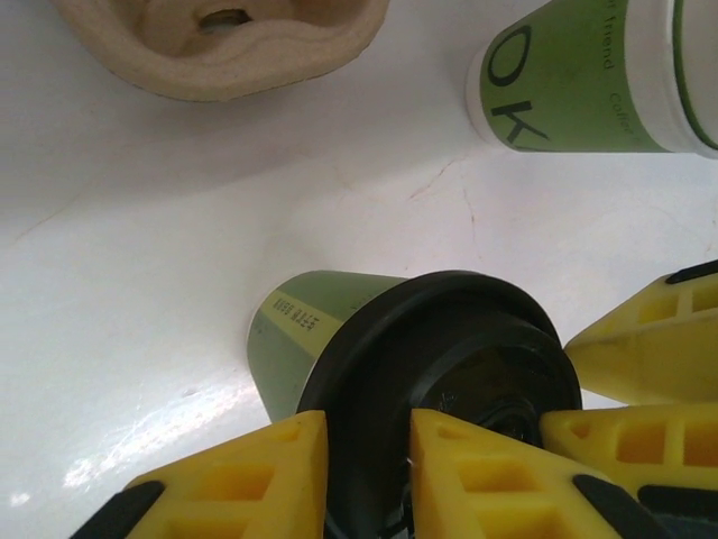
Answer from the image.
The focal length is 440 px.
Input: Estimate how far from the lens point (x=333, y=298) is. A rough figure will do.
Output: Estimated at 14 cm.
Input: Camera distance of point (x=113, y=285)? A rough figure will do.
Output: The depth is 17 cm.
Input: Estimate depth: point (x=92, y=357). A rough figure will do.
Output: The camera is 17 cm from point (x=92, y=357).
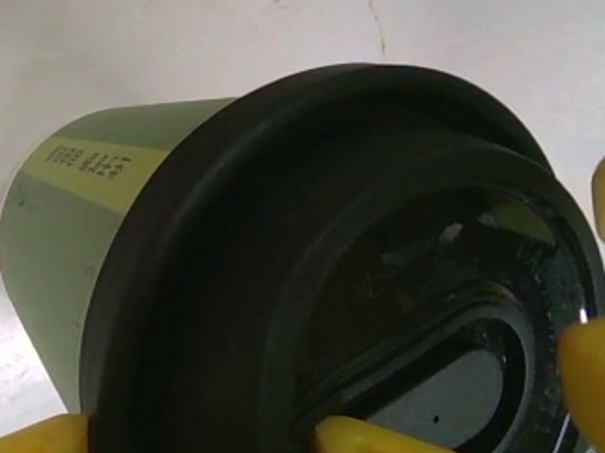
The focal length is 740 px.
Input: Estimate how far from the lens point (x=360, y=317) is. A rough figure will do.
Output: Estimated at 9 cm.
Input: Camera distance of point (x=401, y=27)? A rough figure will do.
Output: The depth is 25 cm.
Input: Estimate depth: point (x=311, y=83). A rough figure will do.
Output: The camera is 10 cm from point (x=311, y=83).
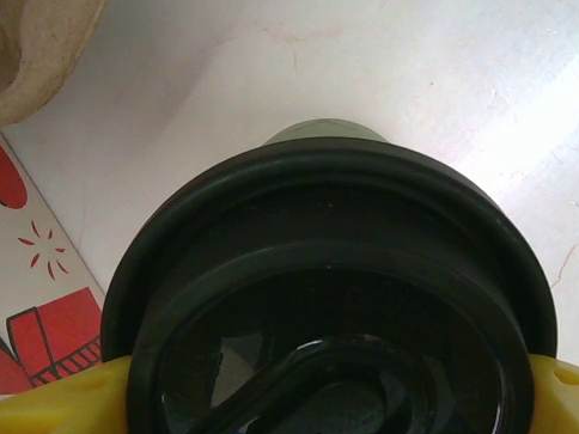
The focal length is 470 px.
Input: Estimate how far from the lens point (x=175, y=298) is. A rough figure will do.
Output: Estimated at 7 cm.
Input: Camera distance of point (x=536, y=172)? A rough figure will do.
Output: The depth is 18 cm.
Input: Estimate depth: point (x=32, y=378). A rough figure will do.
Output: The camera is 16 cm from point (x=32, y=378).
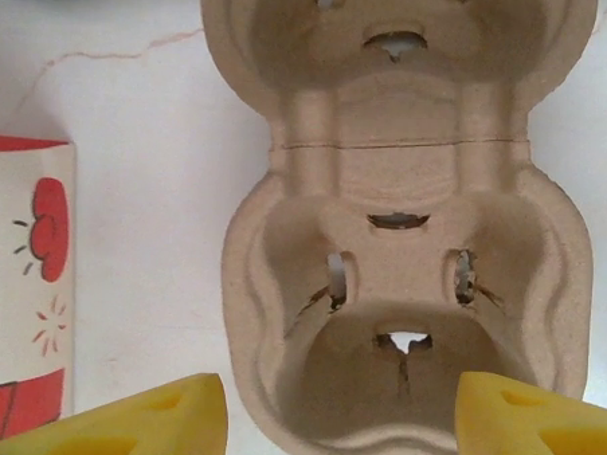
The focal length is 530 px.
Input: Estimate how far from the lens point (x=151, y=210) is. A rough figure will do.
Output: Estimated at 22 cm.
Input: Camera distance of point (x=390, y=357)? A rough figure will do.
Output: The depth is 20 cm.
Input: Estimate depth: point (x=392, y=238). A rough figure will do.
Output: The camera is 20 cm from point (x=392, y=238).
